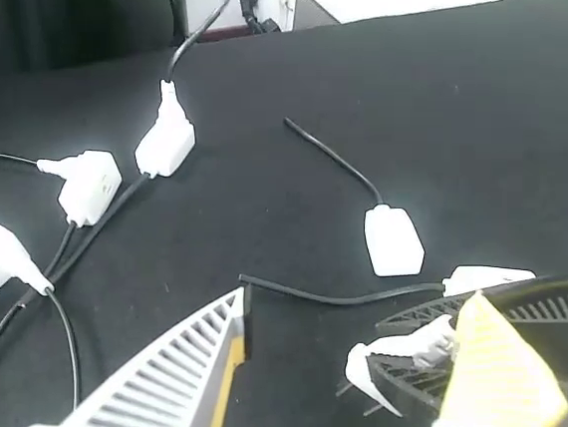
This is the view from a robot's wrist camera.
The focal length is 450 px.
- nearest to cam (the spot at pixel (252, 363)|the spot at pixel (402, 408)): the spot at pixel (402, 408)
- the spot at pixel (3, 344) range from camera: 25.3 cm
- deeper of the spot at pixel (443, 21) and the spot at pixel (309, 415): the spot at pixel (443, 21)
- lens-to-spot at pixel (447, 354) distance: 15.6 cm
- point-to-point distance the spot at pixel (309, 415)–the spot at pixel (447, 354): 11.2 cm
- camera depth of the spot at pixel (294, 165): 35.7 cm
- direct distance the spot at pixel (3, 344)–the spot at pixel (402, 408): 22.2 cm
